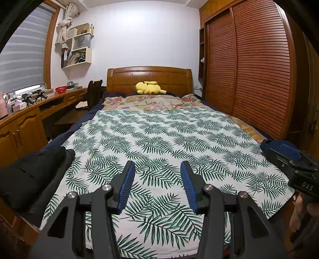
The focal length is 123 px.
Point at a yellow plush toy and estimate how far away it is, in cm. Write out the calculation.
Position in the image: (150, 88)
Edges: (134, 88), (161, 88)
Size in pixels = 161 - 134 = 27 px
True size ≈ 40.1 cm
Distance from the camera = focal length * true size / size in pixels = 123 * 40.1 / 27 = 182.7 cm
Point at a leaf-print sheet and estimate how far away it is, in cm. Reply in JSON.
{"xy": [159, 139], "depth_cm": 67.9}
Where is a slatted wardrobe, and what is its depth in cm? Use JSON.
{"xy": [249, 79], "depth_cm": 82.3}
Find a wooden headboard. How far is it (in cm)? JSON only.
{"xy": [150, 77], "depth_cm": 187.9}
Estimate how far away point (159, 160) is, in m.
0.509
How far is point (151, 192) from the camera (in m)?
0.345
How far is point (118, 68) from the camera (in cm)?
180.1
